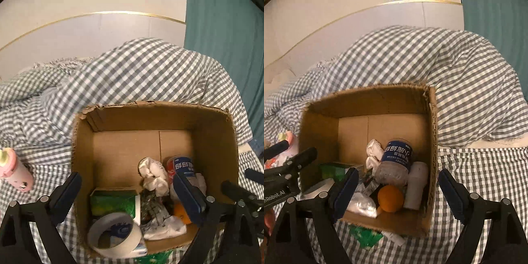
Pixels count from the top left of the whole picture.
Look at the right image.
How far is the blue-labelled bottle near column 397, row 160 from me, looking through this camera?
A) 1.6 inches
B) 5.0 inches
C) 2.8 inches
D) 8.9 inches
Answer: D
How far away does the white cylinder near column 417, row 185 sit from the point where this was shot?
A) 0.8 inches
B) 3.9 inches
C) 1.8 inches
D) 8.6 inches
Answer: D
Give the depth of point column 392, row 111 relative to the camera.
A) 11.5 inches
B) 20.5 inches
C) 6.4 inches
Answer: A
Does the green wrapper near column 364, row 235 appear closer to the camera than the open cardboard box near column 317, row 126 in this picture?
A) No
B) Yes
Answer: B
So how far away from us is point column 384, row 185 in this picture?
A) 8.8 inches
B) 15.8 inches
C) 28.4 inches
Answer: A
Estimate how far from the lens point column 399, row 138 is.
A) 5.1 inches
B) 7.8 inches
C) 12.0 inches
D) 18.3 inches
Answer: C
At what distance from the camera does point column 373, row 178 appear?
A) 9.9 inches
B) 6.9 inches
C) 4.9 inches
Answer: A
What's the camera's distance to point column 411, row 184?
A) 4.2 inches
B) 8.7 inches
C) 0.9 inches
D) 2.0 inches
Answer: B
